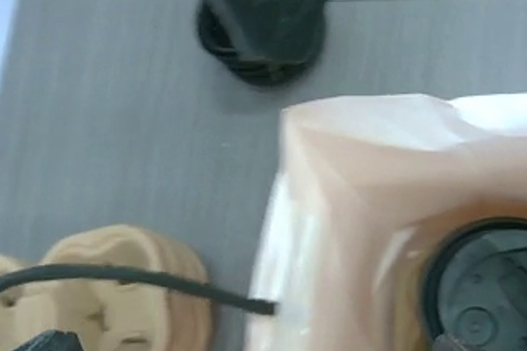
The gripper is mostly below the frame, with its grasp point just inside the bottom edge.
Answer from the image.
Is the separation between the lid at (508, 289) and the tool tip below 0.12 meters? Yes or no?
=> no
